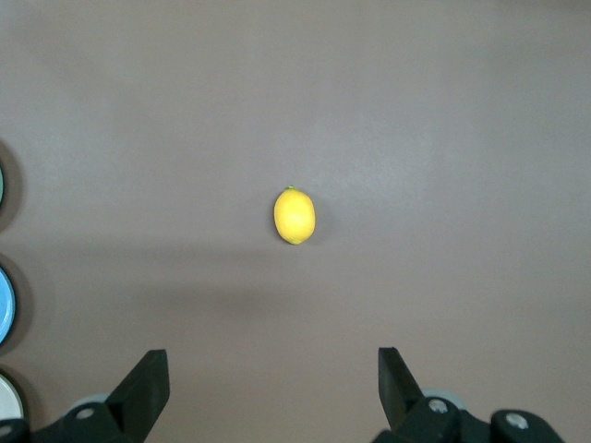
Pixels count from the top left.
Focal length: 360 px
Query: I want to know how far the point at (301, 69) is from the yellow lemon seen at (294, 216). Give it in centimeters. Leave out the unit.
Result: 24.4
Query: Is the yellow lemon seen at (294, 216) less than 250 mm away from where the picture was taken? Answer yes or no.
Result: no
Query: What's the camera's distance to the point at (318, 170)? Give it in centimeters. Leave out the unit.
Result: 59.1
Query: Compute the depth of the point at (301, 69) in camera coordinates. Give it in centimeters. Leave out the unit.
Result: 58.0
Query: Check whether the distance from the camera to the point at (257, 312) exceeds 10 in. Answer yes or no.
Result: yes
